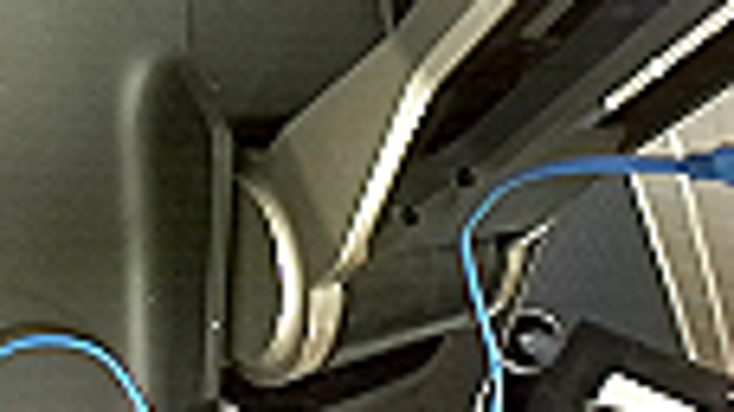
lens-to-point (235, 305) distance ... 30 cm
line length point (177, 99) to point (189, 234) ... 7 cm
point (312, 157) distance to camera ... 27 cm
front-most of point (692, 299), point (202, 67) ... Point (202, 67)
